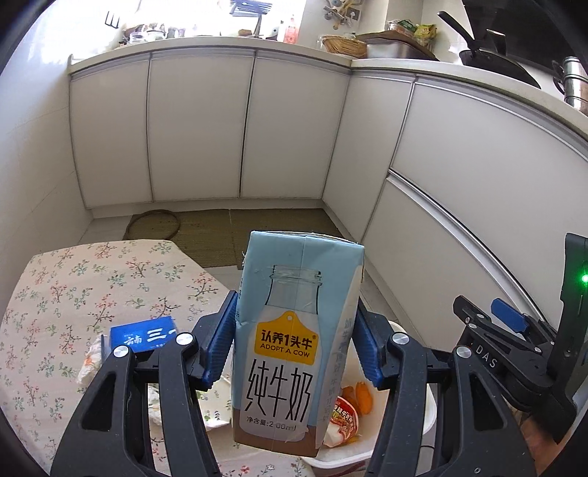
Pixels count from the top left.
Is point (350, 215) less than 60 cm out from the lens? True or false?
False
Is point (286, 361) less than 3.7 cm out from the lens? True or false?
False
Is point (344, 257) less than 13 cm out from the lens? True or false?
True
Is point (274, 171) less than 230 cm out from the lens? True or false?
True
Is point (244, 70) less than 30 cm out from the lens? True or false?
False
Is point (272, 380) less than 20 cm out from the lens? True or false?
True
